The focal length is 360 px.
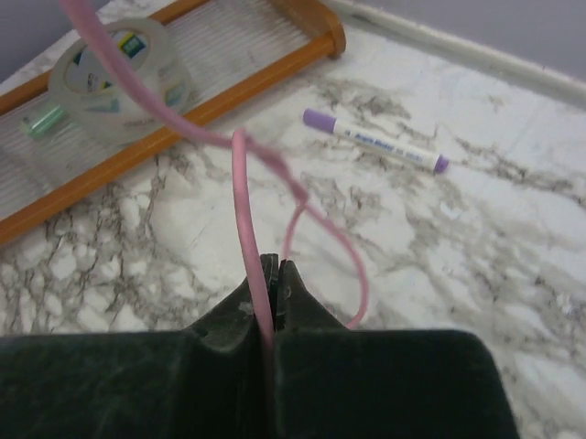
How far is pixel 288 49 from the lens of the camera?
14.04 inches

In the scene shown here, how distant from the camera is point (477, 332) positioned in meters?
0.21

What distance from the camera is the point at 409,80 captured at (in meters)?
0.31

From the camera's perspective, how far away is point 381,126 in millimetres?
295

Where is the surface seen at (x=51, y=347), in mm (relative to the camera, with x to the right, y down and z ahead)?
(-23, 12, 33)

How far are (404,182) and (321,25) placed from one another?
171 millimetres

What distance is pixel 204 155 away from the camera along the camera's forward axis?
316 mm

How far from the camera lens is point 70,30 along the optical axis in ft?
1.52

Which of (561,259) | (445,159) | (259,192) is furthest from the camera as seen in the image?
(259,192)

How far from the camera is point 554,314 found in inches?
8.24

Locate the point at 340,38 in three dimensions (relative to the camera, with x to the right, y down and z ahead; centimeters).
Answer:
(3.9, -16.3, 31.7)

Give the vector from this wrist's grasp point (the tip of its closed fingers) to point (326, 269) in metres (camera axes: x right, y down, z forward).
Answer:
(0.027, 0.013, 0.099)

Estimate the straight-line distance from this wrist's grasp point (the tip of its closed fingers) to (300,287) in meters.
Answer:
0.04

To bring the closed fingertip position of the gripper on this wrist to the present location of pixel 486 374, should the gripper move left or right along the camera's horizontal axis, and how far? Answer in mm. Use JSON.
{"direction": "right", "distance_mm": 23}

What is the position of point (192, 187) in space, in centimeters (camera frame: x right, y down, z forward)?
(-8.7, -2.9, 30.3)

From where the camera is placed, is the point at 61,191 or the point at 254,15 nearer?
the point at 61,191

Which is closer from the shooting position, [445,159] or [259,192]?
[445,159]

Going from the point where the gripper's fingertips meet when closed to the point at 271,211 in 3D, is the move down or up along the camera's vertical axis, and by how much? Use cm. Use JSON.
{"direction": "up", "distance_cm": 2.8}

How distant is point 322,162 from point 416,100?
3.84 inches

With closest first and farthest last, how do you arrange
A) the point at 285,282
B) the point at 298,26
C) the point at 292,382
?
the point at 292,382
the point at 285,282
the point at 298,26

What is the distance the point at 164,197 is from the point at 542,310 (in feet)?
0.93

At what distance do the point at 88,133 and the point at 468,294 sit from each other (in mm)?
341

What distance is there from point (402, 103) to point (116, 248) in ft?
0.87

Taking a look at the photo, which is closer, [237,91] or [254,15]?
[237,91]

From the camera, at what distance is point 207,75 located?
0.36m

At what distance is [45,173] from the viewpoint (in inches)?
13.48

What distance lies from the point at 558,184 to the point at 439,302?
0.12m
